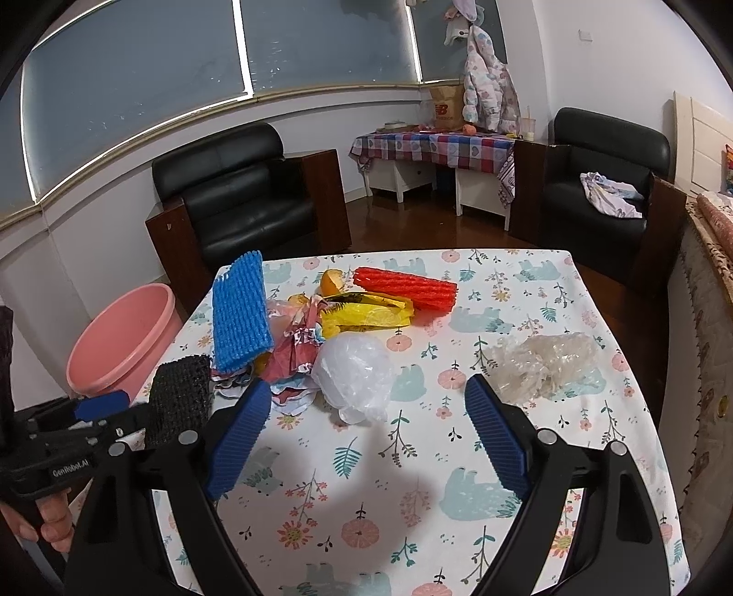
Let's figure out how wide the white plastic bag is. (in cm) 5.5 cm.
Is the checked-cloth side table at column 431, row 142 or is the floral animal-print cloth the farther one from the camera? The checked-cloth side table.
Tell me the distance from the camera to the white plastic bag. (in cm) 17.7 cm.
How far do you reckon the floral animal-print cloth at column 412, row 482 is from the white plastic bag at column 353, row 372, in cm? 8.3 cm.
